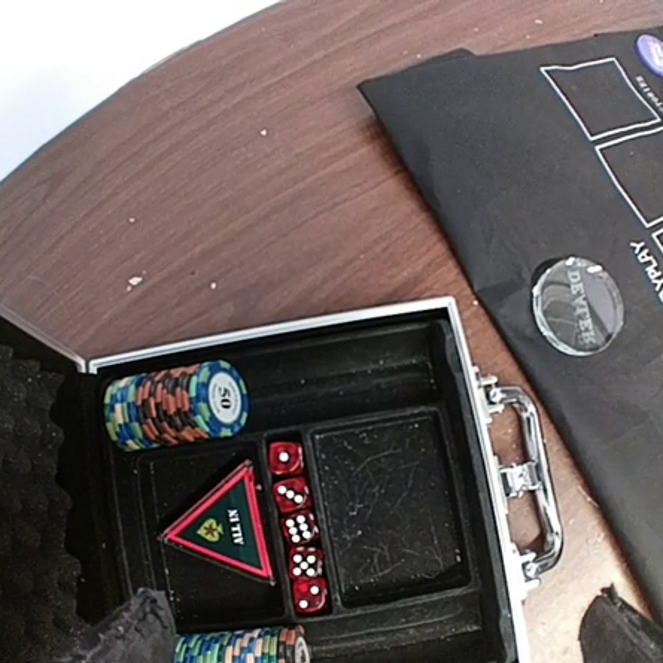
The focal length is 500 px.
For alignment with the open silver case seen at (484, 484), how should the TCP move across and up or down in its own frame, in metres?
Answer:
Shift 0.051 m right and 0.063 m down.
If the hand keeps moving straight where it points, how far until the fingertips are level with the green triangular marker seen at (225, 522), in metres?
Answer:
Still 0.131 m.
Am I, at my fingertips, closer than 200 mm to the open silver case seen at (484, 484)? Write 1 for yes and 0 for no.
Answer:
1
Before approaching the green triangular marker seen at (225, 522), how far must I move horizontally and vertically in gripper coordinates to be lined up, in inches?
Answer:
Shift 3.2 in left and 3.6 in down.
